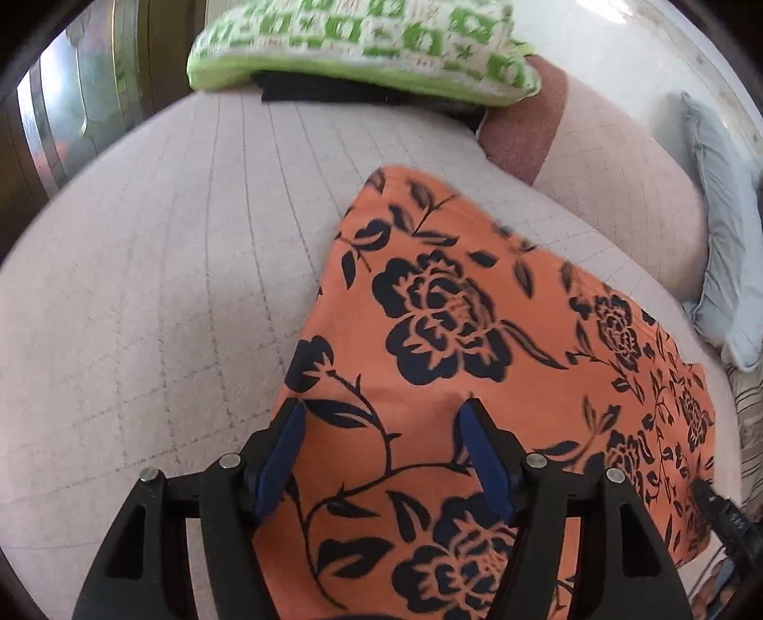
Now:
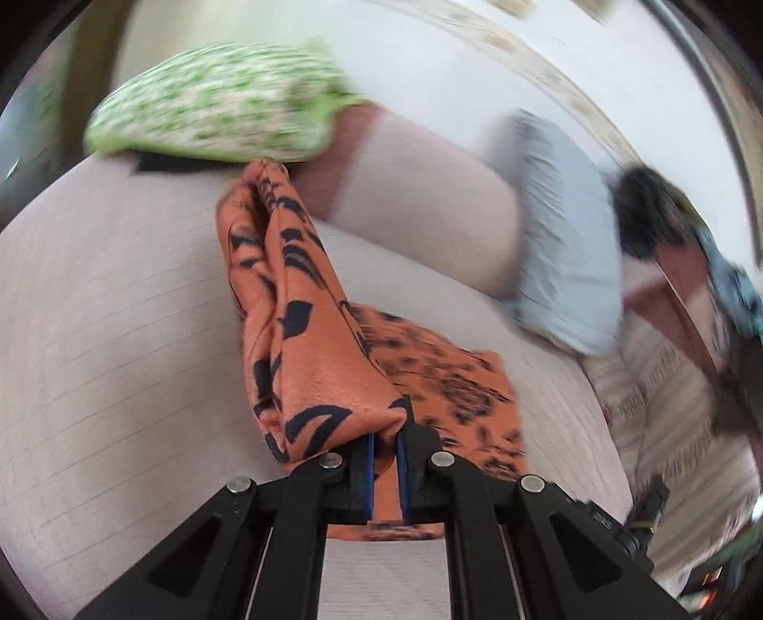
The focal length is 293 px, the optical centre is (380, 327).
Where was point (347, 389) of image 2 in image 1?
moved
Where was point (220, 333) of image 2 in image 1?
hidden
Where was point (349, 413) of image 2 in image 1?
moved
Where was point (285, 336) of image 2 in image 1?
moved
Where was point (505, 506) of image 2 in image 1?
on the gripper
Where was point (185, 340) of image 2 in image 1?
hidden
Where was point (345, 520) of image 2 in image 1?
on the gripper
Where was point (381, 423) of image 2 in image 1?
moved
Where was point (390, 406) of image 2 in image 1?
moved
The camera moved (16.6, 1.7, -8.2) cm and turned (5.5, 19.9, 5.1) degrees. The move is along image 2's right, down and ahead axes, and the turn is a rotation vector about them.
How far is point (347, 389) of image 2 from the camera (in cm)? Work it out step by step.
Match in image 1: it moved, so can't triangulate
Depth ≈ 8.9 cm
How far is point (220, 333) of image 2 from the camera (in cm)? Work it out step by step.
Match in image 1: hidden, so can't triangulate
Depth ≈ 27.9 cm
